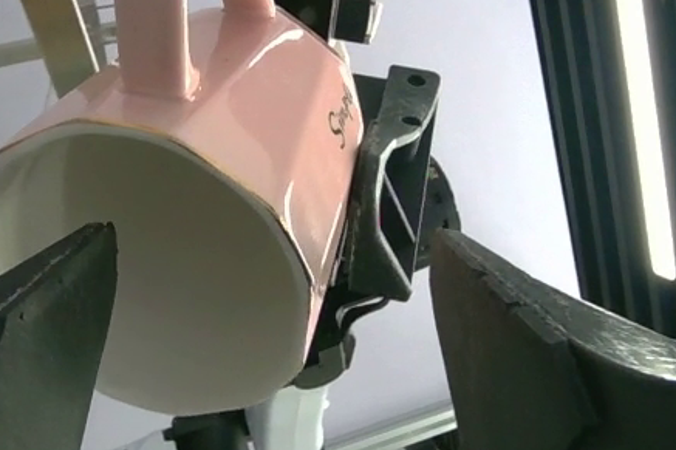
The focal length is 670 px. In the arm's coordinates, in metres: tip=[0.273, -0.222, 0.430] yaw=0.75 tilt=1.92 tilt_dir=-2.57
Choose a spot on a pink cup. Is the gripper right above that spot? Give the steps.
Pink cup: at (197, 144)
Spot straight below the gripper: (219, 252)
Error right in the picture ≈ -0.010 m
Error up in the picture ≈ -0.029 m, after correcting for the viewing angle (in raw pixels, the point is above the landing spot)
Picture right, in the arm's axes = (cos(yaw), sin(yaw)) = (cos(0.75), sin(0.75)) = (0.732, 0.682)
Picture up, in the arm's axes = (-sin(yaw), cos(yaw)) = (-0.682, 0.732)
Move = error right × picture right + error up × picture up = -0.010 × (0.732, 0.682) + (-0.029) × (-0.682, 0.732) = (0.012, -0.028) m
Target = tip + move = (0.273, -0.222) + (0.012, -0.028) = (0.285, -0.250) m
Length of the move = √(0.012² + (-0.028)²) = 0.030 m
Lined up (within 0.02 m)? 0.030 ≥ 0.02, so no
